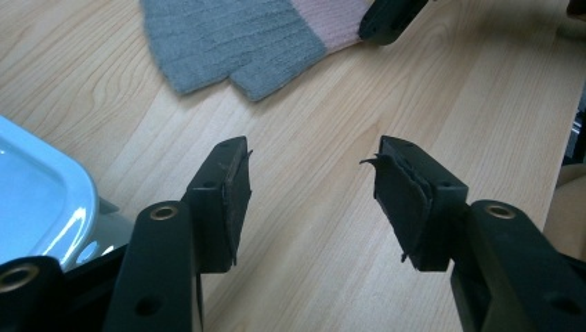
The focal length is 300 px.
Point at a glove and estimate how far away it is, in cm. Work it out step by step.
Pixel: (249, 40)
Opposite edges: (151, 50), (336, 50)
Apparent span = 336 - 151 = 185 px
Physical span: about 12.8 cm
Depth = focal length * physical span / apparent span = 300 * 12.8 / 185 = 20.8 cm
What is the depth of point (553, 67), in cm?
24.1
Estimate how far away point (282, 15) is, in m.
0.218
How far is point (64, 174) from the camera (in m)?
0.086
